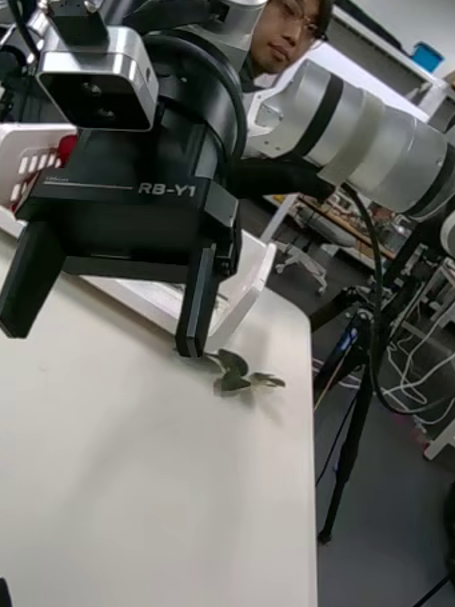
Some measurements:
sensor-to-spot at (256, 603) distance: 39 centimeters
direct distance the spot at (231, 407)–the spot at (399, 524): 176 centimeters
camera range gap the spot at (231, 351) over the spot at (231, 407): 12 centimeters
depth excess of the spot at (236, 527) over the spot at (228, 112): 14 centimeters
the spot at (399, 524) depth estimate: 204 centimeters
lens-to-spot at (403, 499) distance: 222 centimeters
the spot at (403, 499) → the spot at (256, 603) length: 208 centimeters
